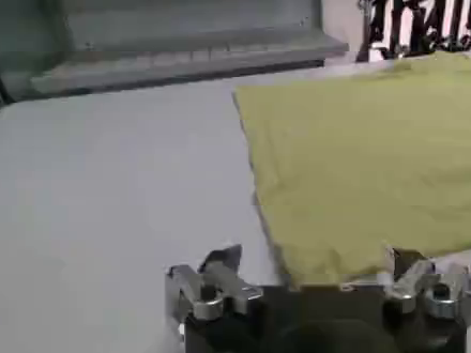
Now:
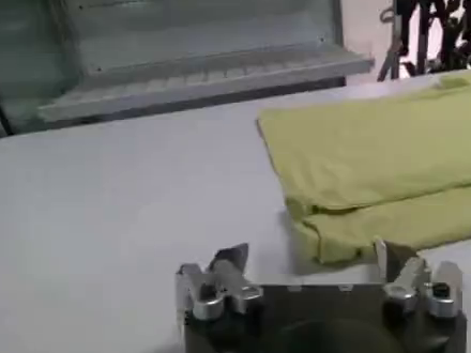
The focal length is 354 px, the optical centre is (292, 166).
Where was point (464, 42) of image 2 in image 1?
[433, 30]
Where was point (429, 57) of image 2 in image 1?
[401, 43]
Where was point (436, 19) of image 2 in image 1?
[406, 8]
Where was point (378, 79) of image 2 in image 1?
[350, 62]
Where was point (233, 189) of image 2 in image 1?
[212, 144]
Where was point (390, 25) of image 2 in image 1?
[362, 12]
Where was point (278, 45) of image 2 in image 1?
[261, 26]
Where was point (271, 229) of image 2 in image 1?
[239, 169]
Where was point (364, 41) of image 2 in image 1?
[340, 26]
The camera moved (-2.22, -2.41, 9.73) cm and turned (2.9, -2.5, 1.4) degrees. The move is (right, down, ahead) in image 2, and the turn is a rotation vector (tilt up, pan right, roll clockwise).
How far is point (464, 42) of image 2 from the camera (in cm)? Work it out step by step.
In image 1: (433, 30)
Lens distortion: small
With the camera's turn undone = (433, 30) rotated by (-2.9, 2.5, -1.4) degrees = (445, 44)
Shift in x = 445 - 464 = -19 px
Pixels from centre = 445 - 292 = 153 px
Depth = (focal length × move right - pixels from centre × move ahead) / shift = (354 × (-2.22) - 153 × 9.73) / (-19) = (-785.88 - 1488.69) / (-19) = -2274.57 / (-19) = 119.7 cm
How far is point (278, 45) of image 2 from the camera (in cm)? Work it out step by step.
In image 1: (261, 26)
Lens distortion: small
With the camera's turn undone = (261, 26) rotated by (-2.9, 2.5, -1.4) degrees = (274, 47)
Shift in x = 274 - 278 = -4 px, too small to triangulate
Estimated depth ≈ 129.7 cm
